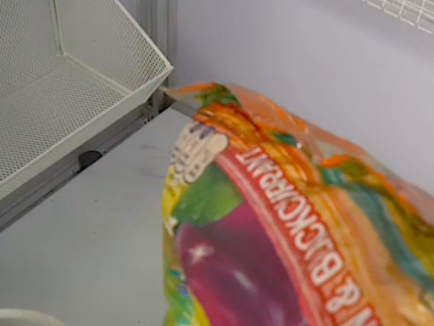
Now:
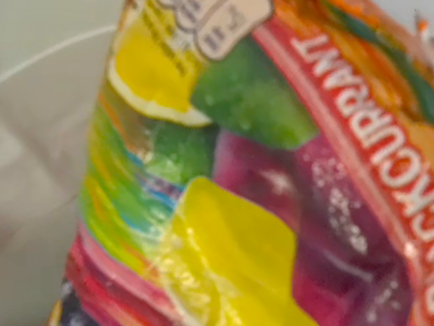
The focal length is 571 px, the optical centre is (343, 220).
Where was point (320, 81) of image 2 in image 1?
moved
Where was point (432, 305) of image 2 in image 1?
moved
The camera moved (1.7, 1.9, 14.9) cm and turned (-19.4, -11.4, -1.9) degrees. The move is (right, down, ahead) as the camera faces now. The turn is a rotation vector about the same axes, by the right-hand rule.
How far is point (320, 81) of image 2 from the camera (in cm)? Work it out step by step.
In image 1: it moved, so can't triangulate
Depth ~ 7.5 cm
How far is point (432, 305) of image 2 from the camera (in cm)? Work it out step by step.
In image 1: it moved, so can't triangulate
Depth ~ 6.7 cm
